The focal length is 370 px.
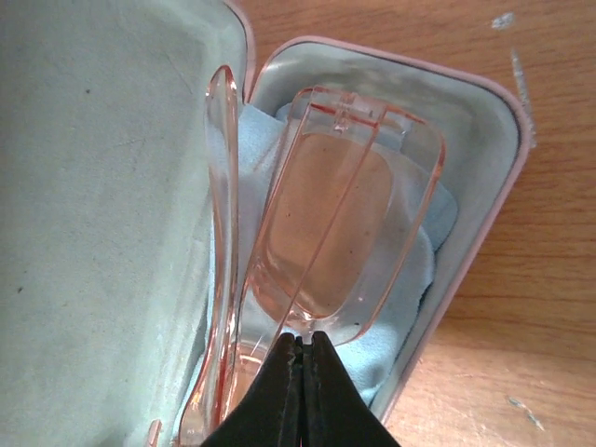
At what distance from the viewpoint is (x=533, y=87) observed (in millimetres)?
86

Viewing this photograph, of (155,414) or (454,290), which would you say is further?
(155,414)

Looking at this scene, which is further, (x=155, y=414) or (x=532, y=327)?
(x=155, y=414)

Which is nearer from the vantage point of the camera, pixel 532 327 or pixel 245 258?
pixel 532 327

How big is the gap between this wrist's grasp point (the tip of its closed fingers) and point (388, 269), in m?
0.03

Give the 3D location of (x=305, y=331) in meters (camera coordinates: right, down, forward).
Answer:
(0.002, 0.033, 0.110)

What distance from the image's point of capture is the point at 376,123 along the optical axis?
0.325 ft

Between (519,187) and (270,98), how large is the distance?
0.244 feet

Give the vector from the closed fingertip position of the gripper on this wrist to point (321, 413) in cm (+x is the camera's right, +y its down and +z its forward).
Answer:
(0.2, -0.3, -3.9)

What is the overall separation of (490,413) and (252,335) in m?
0.07

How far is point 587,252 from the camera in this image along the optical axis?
8.5cm

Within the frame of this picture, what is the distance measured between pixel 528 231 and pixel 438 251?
0.073 ft

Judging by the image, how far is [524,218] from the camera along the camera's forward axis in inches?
3.54

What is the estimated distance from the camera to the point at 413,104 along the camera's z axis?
98mm

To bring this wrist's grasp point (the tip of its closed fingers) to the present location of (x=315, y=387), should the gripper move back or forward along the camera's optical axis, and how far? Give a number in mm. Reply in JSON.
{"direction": "back", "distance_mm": 30}

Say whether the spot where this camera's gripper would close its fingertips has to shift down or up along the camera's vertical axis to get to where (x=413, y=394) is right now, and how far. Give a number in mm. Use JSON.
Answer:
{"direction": "down", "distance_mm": 19}

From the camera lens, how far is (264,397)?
0.06 meters

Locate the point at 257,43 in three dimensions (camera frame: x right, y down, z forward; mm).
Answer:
(-13, -57, 116)

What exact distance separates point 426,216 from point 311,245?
0.110ft

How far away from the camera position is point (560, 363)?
0.296ft

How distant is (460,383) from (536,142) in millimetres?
67

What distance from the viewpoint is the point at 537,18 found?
84mm

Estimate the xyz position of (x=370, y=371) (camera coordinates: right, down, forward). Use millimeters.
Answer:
(22, 44, 108)

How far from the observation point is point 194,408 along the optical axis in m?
0.12

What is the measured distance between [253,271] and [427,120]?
6.7 centimetres
